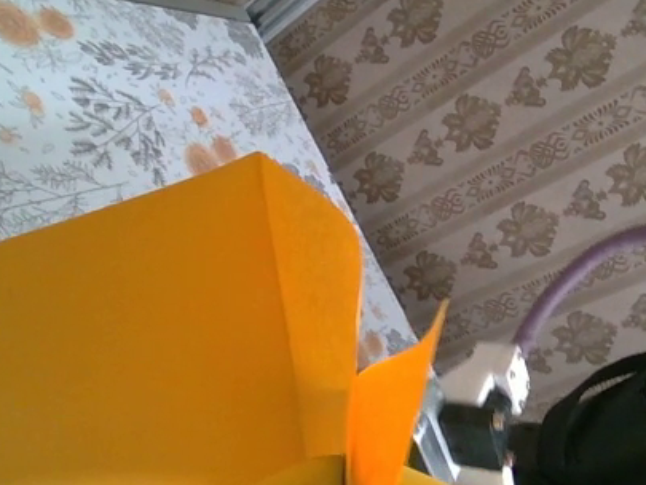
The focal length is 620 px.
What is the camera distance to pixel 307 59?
2.683ft

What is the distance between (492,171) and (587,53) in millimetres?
159

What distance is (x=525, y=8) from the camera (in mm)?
671

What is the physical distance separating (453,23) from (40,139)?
476mm

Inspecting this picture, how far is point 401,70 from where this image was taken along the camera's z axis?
75.5cm

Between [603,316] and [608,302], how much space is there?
18 millimetres

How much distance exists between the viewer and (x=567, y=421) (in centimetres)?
26.4

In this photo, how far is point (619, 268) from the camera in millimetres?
665

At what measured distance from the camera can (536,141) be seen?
689 mm

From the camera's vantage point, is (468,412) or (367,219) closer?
(468,412)

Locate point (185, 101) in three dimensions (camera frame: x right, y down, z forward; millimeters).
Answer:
(-128, -131, 587)

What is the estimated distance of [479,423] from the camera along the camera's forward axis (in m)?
0.192

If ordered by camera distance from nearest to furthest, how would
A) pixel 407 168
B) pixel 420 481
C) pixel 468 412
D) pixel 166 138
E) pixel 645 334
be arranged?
pixel 420 481, pixel 468 412, pixel 166 138, pixel 645 334, pixel 407 168

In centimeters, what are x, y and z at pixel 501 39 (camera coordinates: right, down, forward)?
(19.8, -22.5, 69.0)

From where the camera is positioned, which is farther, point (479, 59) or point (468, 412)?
point (479, 59)

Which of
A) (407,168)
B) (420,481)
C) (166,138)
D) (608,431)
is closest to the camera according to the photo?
(420,481)

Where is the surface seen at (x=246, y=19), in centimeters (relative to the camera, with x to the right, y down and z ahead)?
(-9.4, -27.3, 77.3)

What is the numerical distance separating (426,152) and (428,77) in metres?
0.088

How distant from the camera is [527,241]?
713 millimetres

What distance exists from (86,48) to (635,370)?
466 millimetres

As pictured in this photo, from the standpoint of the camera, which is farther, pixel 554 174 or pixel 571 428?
pixel 554 174

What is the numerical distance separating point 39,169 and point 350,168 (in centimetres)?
45.1

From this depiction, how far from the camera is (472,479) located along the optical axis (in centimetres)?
19.8
